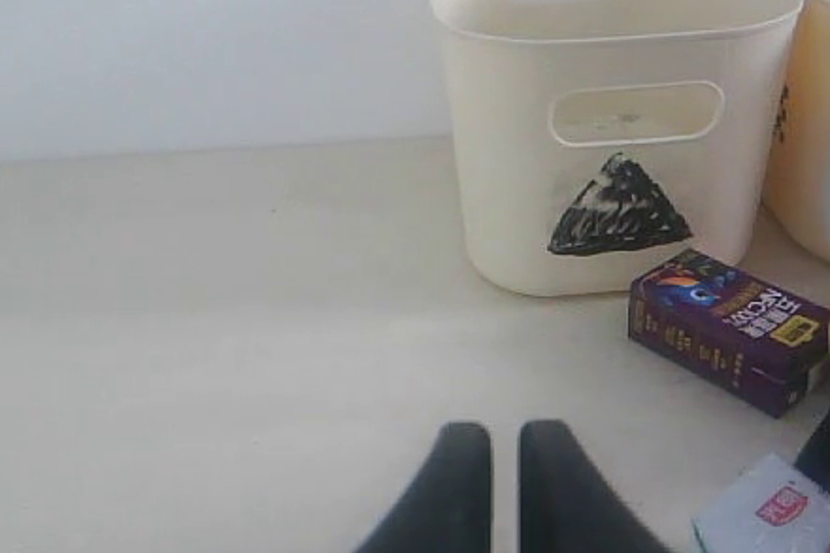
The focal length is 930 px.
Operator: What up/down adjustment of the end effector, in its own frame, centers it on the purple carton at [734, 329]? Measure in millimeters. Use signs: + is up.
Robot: -91
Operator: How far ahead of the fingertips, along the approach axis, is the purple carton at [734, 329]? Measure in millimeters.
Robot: 266
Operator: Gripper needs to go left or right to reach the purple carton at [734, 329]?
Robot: right
